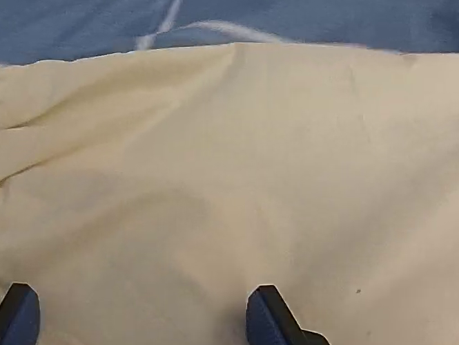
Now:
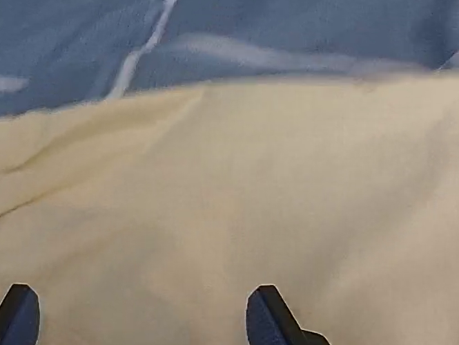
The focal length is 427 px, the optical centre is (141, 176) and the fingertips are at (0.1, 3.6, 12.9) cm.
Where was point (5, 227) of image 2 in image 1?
[12, 194]
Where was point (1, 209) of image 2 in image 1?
[8, 172]
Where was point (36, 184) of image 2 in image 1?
[48, 145]
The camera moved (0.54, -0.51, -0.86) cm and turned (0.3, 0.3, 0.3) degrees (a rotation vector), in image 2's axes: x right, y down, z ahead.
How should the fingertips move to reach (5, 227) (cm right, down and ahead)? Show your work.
In image 1: (12, 194)
Lens distortion: too large to triangulate
Depth by eye ≈ 15.2 cm
Right of the camera ≈ -5.0 cm
Down from the camera ≈ 1.9 cm
From the fingertips = (right, down, depth) − fingertips = (-5.0, 1.9, 15.2) − (0.1, 3.6, 12.9) = (-5.1, -1.7, 2.3) cm
Would the fingertips close on that exact spot? no
